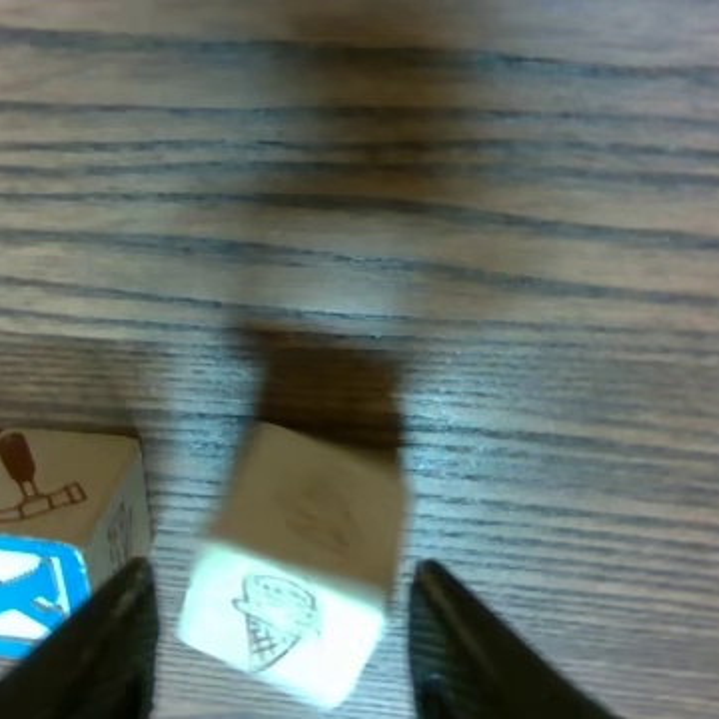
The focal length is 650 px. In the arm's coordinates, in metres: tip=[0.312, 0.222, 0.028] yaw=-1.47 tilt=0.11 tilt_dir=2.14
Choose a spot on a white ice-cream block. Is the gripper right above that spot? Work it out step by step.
White ice-cream block: pixel (292, 582)
Going straight down, the gripper lands at: (278, 591)
Gap right in the picture: about 0.001 m
Gap up in the picture: about 0.002 m
Picture right, in the arm's axes = (cos(yaw), sin(yaw)) = (cos(-1.47), sin(-1.47)) = (0.101, -0.995)
Picture up, in the arm's axes = (-sin(yaw), cos(yaw)) = (0.995, 0.101)
Move = gap right * picture right + gap up * picture up = 0.001 * (0.101, -0.995) + 0.002 * (0.995, 0.101) = (0.002, -0.001) m
Target = tip + move = (0.312, 0.222) + (0.002, -0.001) = (0.314, 0.221) m
Length of the move = sqrt(0.002^2 + (-0.001)^2) = 0.002 m
Lined up (within 0.02 m)? 0.002 < 0.02, so yes
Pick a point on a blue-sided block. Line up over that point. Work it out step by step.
Blue-sided block: pixel (8, 580)
Going straight down, the gripper lands at: (278, 591)
Gap right in the picture: about -0.046 m
Gap up in the picture: about -0.008 m
Picture right, in the arm's axes = (cos(yaw), sin(yaw)) = (cos(-1.47), sin(-1.47)) = (0.101, -0.995)
Picture up, in the arm's axes = (-sin(yaw), cos(yaw)) = (0.995, 0.101)
Move = gap right * picture right + gap up * picture up = -0.046 * (0.101, -0.995) + (-0.008) * (0.995, 0.101) = (-0.013, 0.045) m
Target = tip + move = (0.312, 0.222) + (-0.013, 0.045) = (0.299, 0.267) m
Length of the move = sqrt((-0.013)^2 + 0.045^2) = 0.047 m
Lined up to begin with (within 0.02 m)? 0.047 >= 0.02, so no
